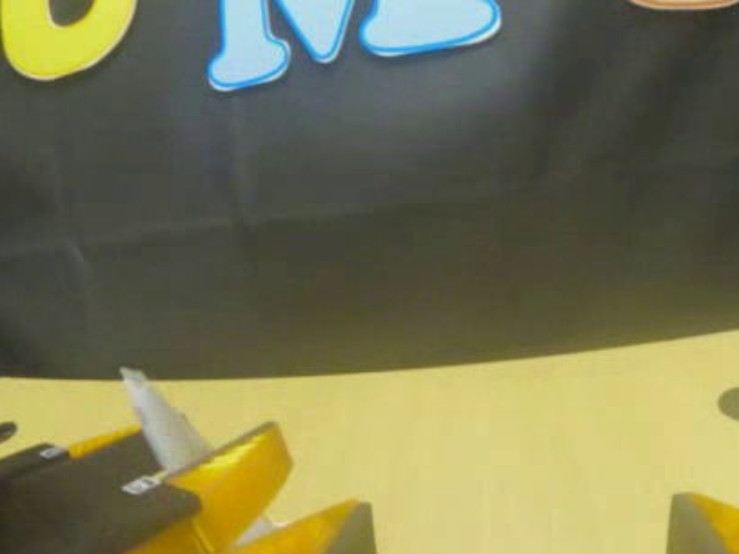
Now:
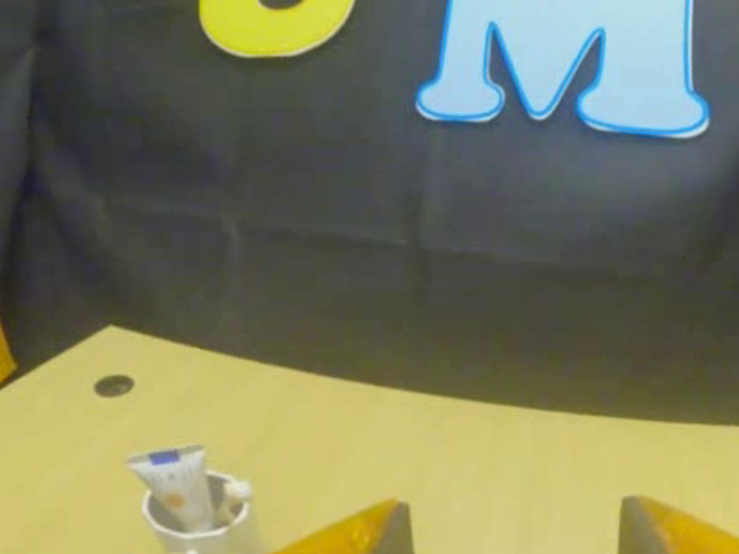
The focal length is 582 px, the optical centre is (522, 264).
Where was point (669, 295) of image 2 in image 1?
[512, 218]
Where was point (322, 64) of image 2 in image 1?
[119, 66]
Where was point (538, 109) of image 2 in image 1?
[323, 52]
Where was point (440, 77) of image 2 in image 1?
[225, 46]
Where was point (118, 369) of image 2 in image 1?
[3, 417]
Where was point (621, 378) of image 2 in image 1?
[491, 319]
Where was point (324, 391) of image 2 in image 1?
[187, 397]
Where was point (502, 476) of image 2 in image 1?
[367, 450]
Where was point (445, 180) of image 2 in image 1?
[251, 149]
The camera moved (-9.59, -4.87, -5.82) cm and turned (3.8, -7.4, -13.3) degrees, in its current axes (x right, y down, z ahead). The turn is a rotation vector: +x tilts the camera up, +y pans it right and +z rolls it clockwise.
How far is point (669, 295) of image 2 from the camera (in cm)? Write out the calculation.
In image 1: (512, 218)
Lens distortion: small
With the camera's turn undone = (512, 218) rotated by (-3.8, 7.4, 13.3) degrees = (593, 264)
Shift in x = 593 - 669 = -76 px
Pixels from centre = 593 - 522 = 71 px
Depth = (focal length * move right - pixels from centre * move ahead) / shift = (582 * (-9.59) - 71 * (-5.82)) / (-76) = (-5581.38 - (-413.22)) / (-76) = -5168.16 / (-76) = 68.0 cm
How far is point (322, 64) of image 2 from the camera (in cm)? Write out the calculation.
In image 1: (119, 66)
Lens distortion: too large to triangulate
Depth: about 70.5 cm
